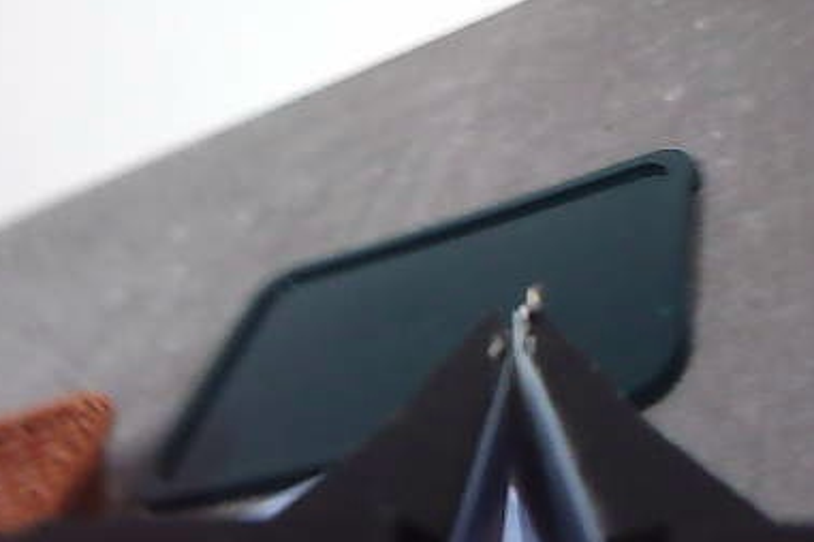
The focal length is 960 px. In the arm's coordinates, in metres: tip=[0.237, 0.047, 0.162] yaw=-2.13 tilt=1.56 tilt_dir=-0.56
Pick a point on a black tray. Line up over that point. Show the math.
Black tray: at (434, 323)
Going straight down, the gripper lands: below the image
Offset right in the image ≈ -0.102 m
Offset up in the image ≈ 0.275 m
Image right, in the arm's axes = (cos(yaw), sin(yaw)) = (cos(-2.13), sin(-2.13)) = (-0.531, -0.848)
Image up, in the arm's axes = (-sin(yaw), cos(yaw)) = (0.848, -0.531)
Move = offset right · image right + offset up · image up = -0.102 · (-0.531, -0.848) + 0.275 · (0.848, -0.531) = (0.287, -0.060) m
New position = tip + move = (0.237, 0.047) + (0.287, -0.060) = (0.524, -0.013) m
Distance to move = √(0.287² + (-0.060)²) = 0.293 m
Lined up to begin with (within 0.02 m)? 0.293 ≥ 0.02, so no
